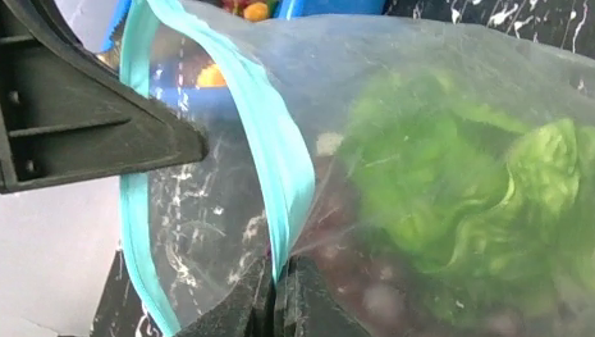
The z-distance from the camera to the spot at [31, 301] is seventy-one centimetres.
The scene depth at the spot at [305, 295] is eleven centimetres.
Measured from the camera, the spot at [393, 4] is fifty-one centimetres away.
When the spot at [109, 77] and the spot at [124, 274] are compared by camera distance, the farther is the spot at [124, 274].
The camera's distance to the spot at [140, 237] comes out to twenty-four centimetres.
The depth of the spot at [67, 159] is twenty-four centimetres.
